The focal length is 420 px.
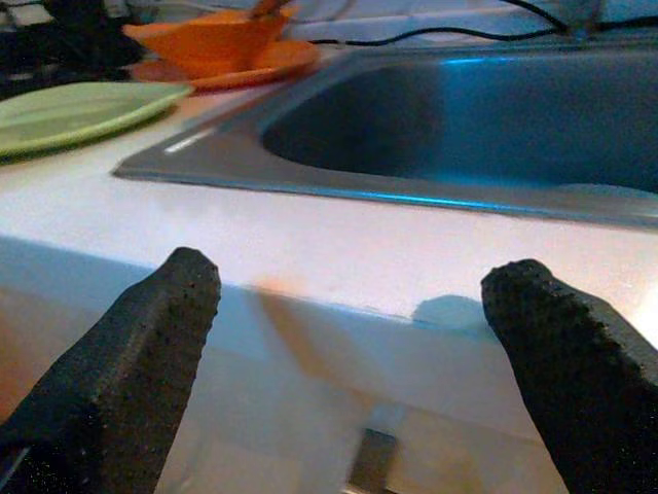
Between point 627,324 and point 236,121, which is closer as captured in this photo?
point 627,324

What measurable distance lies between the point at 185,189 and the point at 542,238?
16.2 cm

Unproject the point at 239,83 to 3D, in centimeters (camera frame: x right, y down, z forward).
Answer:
(-9.0, -16.0, 42.1)

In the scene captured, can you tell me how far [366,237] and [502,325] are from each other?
6.8 centimetres

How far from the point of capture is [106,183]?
230 millimetres

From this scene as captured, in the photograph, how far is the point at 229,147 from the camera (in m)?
0.254

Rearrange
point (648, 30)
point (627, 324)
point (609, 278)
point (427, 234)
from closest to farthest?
point (627, 324) < point (609, 278) < point (427, 234) < point (648, 30)

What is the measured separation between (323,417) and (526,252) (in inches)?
3.95

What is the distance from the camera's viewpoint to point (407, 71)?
1.583 feet

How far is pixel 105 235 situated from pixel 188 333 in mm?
123

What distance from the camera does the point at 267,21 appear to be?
42.6 centimetres

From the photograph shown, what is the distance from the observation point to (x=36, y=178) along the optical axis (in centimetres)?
25.0

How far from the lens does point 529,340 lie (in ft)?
0.272

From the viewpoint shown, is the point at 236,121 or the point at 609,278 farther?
the point at 236,121

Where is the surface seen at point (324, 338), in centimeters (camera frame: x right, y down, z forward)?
(-0.1, 3.2, 13.2)

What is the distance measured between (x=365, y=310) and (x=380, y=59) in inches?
17.59

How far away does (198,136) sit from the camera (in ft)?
0.917

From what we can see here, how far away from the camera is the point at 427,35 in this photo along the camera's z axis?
0.549 meters

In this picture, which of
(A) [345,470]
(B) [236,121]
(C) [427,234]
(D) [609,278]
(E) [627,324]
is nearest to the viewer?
(E) [627,324]

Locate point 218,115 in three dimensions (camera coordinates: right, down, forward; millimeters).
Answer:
(-85, -98, 324)

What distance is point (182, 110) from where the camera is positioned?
1.184ft

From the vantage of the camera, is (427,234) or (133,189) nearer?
(427,234)

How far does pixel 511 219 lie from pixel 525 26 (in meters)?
0.460
